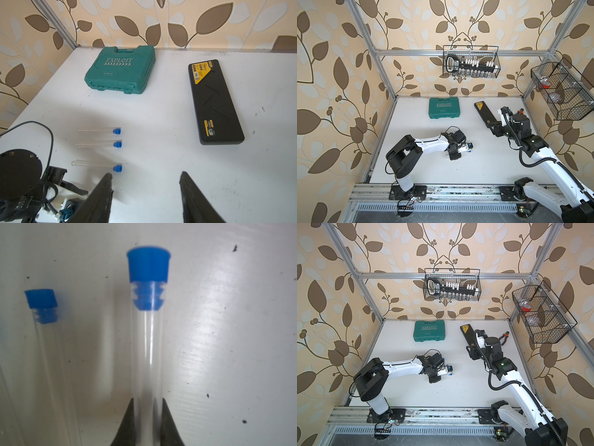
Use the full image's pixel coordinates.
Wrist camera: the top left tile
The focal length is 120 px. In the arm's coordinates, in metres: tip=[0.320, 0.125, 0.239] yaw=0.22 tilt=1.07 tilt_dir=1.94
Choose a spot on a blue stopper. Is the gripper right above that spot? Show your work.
Blue stopper: at (117, 168)
Going straight down, the gripper lands at: (170, 192)
Gap right in the picture ~ -0.133 m
Gap up in the picture ~ 0.049 m
Picture right, in the arm's axes = (cos(yaw), sin(yaw)) = (cos(0.22), sin(0.22)) = (0.976, 0.218)
Picture up, in the arm's axes = (-sin(yaw), cos(yaw)) = (-0.218, 0.976)
Move = gap right * picture right + gap up * picture up = -0.133 * (0.976, 0.218) + 0.049 * (-0.218, 0.976) = (-0.140, 0.019) m
New position = tip + move = (0.320, 0.125) + (-0.140, 0.019) = (0.180, 0.144) m
Distance to move = sqrt((-0.140)**2 + 0.019**2) = 0.141 m
Lined up (within 0.02 m)? 0.141 >= 0.02, so no
